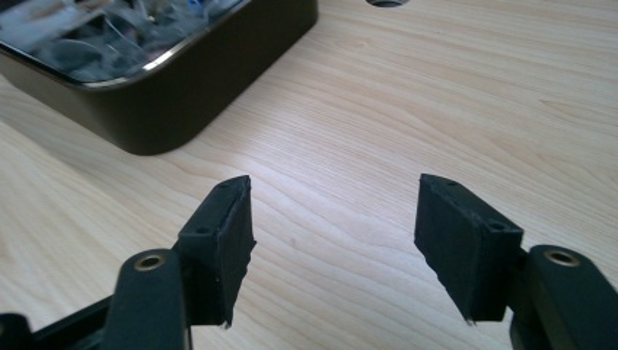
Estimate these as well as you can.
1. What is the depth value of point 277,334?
about 16.2 cm
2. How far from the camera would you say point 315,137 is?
about 23.7 cm
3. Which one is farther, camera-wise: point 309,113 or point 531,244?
point 309,113
